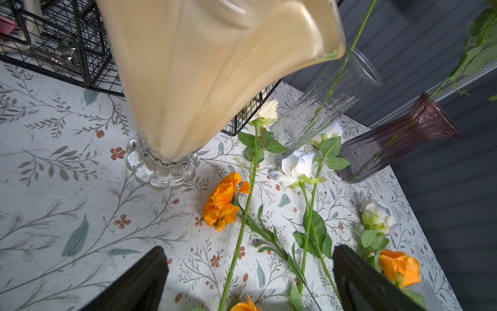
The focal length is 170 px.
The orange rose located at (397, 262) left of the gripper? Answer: No.
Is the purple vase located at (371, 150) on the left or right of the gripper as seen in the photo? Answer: Right.
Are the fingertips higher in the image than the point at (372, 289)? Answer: Yes.
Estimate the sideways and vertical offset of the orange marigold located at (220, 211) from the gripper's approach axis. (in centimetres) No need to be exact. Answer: 3cm to the left and 6cm down.
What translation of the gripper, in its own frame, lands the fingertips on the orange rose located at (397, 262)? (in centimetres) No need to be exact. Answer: 29cm to the right, 24cm down and 15cm forward.
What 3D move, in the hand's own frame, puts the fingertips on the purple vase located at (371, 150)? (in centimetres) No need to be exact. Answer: 28cm to the right, 8cm down and 30cm forward.
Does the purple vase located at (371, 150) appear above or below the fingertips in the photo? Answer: Above.
